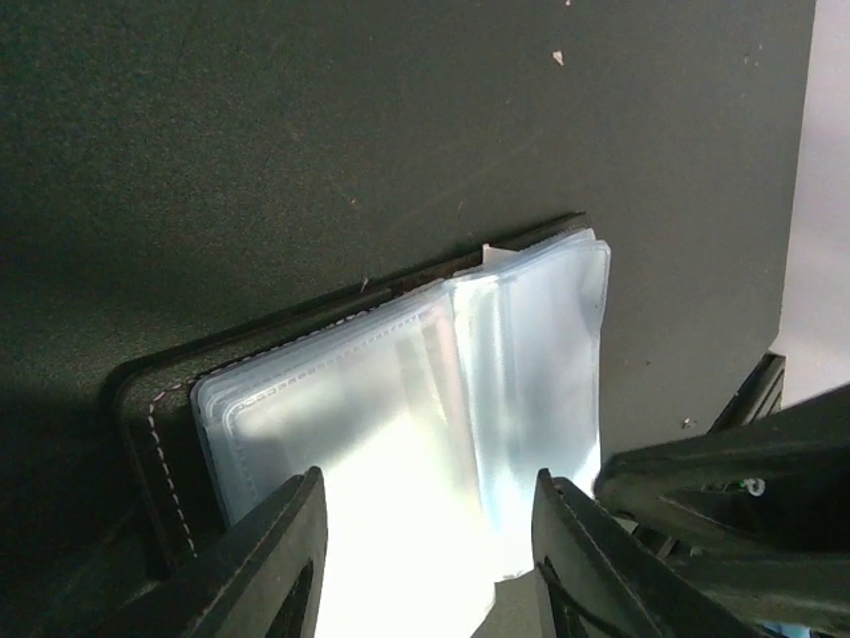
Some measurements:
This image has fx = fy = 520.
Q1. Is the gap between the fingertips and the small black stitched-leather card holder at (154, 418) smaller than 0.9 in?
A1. Nope.

